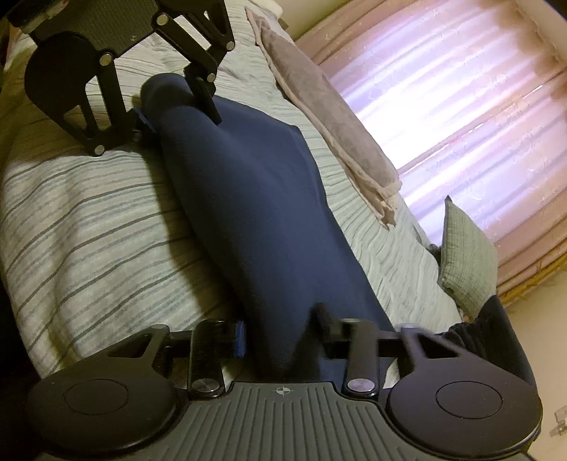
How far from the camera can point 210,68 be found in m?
0.155

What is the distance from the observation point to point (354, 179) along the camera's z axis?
1.991ft

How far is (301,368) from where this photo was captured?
114 millimetres

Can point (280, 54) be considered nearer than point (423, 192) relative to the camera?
Yes

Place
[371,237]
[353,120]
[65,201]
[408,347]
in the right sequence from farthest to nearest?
[353,120] > [371,237] > [65,201] > [408,347]

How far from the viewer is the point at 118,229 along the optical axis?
0.437ft

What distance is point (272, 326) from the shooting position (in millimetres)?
118

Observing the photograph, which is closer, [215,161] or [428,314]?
[215,161]

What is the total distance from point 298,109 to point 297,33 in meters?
1.358

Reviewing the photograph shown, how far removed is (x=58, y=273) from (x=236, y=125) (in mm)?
173

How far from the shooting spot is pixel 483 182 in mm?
1264

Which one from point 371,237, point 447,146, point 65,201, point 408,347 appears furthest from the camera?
point 447,146

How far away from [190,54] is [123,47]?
0.161ft

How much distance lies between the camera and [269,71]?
0.574 m

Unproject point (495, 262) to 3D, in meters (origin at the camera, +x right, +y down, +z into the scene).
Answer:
(0.887, 0.079, 0.789)

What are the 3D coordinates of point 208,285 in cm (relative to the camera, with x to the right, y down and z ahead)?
(-4.5, 2.7, 15.9)

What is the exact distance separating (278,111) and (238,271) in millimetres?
456

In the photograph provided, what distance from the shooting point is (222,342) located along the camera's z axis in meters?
0.082

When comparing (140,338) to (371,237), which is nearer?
(140,338)

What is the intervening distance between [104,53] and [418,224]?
1.311 m

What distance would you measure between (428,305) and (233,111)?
2.053 feet

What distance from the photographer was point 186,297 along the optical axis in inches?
5.65

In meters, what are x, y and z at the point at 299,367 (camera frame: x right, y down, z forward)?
(0.009, 0.060, 0.114)
